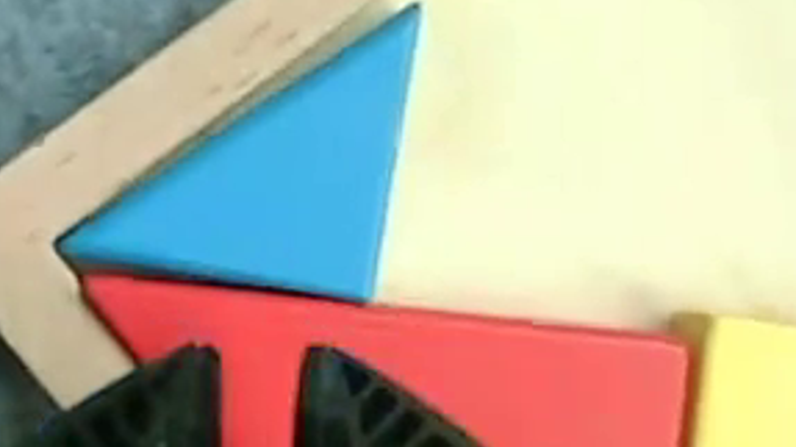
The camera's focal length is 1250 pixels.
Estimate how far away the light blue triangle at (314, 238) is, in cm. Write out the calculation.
True size ≈ 2.4 cm
Opposite edges: (235, 121), (358, 302)
Size in pixels = √((358 − 235)² + (302 − 121)²) = 219 px
Depth = focal length × true size ÷ size in pixels = 1250 × 2.4 ÷ 219 = 13.7 cm
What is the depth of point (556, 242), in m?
0.149
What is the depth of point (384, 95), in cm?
13.7
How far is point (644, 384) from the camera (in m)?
0.142
